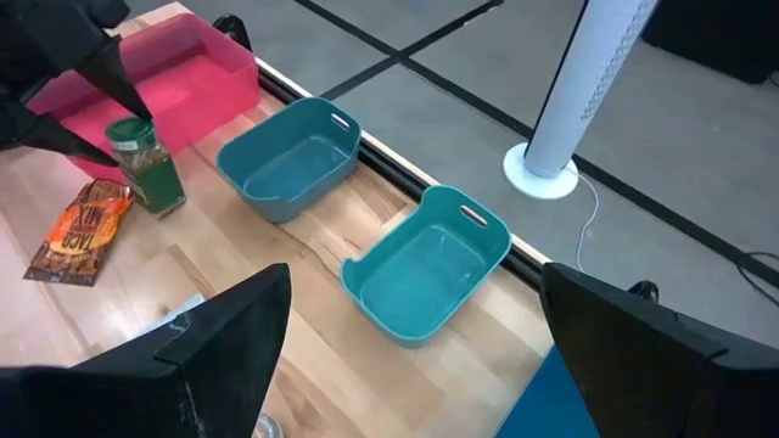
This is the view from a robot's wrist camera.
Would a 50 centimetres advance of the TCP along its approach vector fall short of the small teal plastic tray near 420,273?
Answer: no
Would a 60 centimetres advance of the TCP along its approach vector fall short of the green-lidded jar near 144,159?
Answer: no
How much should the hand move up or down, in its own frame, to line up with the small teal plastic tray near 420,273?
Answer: 14.5 centimetres down
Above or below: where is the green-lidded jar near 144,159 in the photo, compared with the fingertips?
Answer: above
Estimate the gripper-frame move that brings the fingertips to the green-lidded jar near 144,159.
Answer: 25.9 centimetres to the left, then 3.1 centimetres down, then 30.0 centimetres forward
